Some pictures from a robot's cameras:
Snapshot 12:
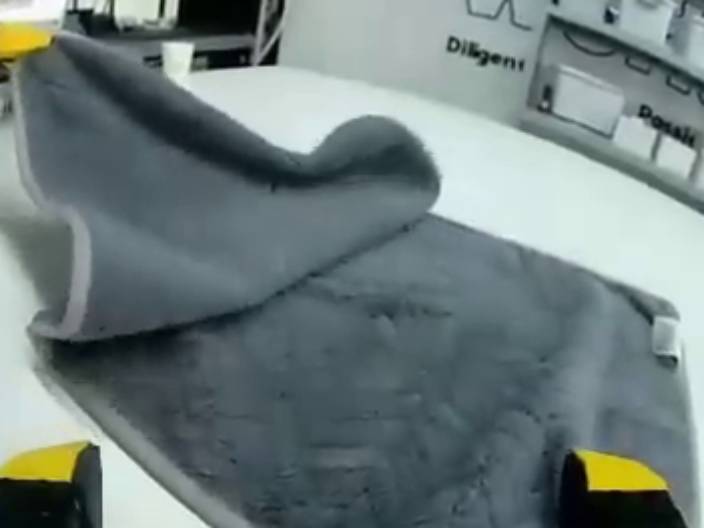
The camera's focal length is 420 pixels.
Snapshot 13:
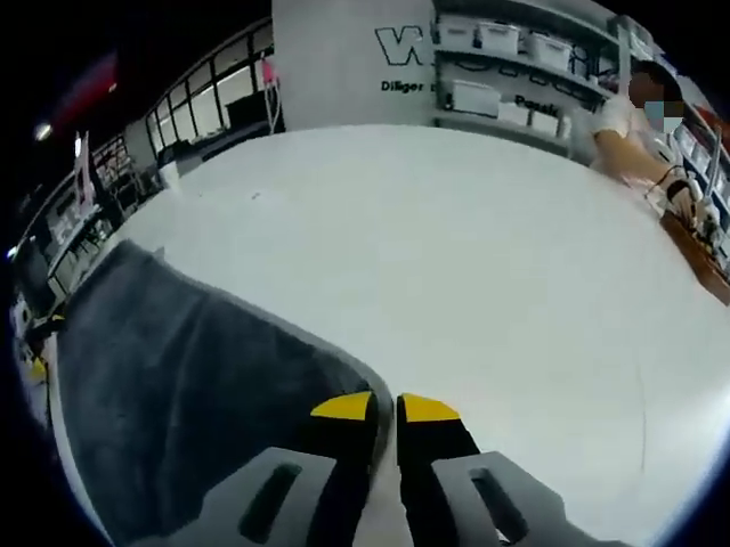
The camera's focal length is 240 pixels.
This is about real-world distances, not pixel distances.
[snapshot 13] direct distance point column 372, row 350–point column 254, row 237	19 centimeters
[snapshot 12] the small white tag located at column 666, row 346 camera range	26 centimeters
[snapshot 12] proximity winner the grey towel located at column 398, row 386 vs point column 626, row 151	The grey towel located at column 398, row 386
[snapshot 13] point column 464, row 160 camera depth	39 centimeters
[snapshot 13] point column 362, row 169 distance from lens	36 centimeters
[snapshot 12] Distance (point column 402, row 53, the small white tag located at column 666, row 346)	273 centimeters
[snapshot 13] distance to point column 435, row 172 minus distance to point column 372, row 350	20 centimeters
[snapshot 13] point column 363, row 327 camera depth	15 centimeters
